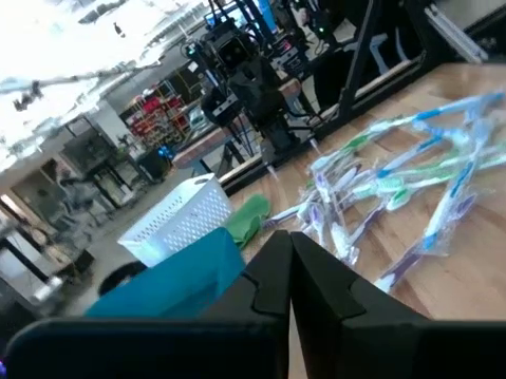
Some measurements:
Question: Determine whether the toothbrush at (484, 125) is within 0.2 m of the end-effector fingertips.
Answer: No.

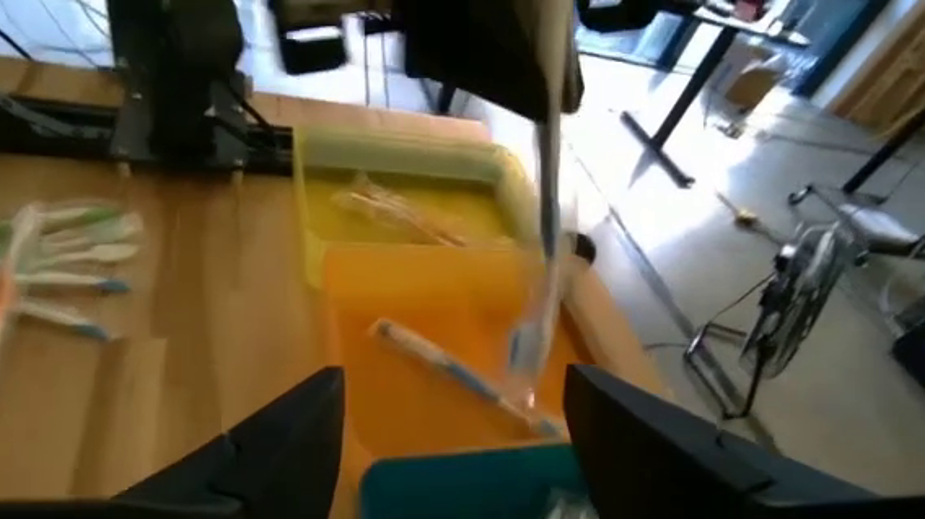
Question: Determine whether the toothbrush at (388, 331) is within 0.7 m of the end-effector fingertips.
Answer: Yes.

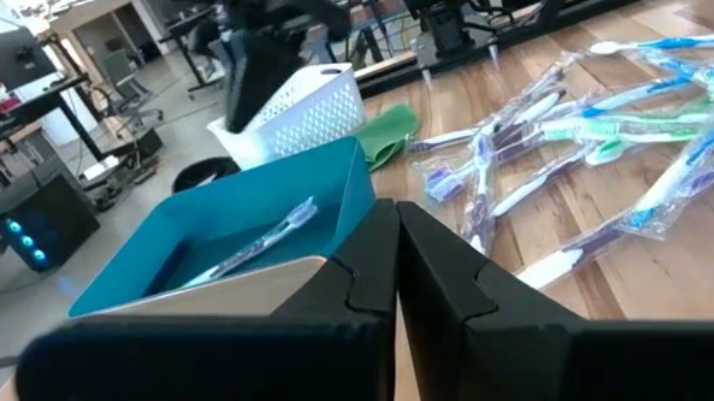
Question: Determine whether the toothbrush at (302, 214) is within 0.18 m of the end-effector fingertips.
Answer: No.

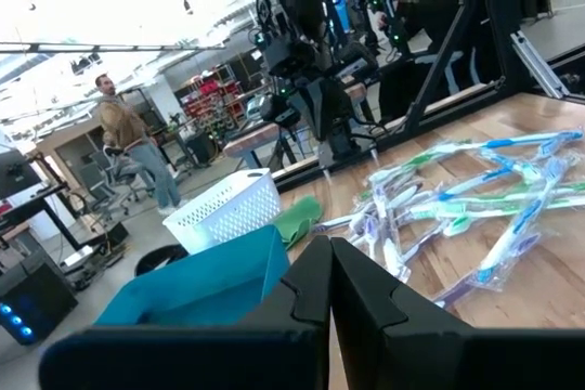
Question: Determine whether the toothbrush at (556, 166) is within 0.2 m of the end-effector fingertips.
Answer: No.

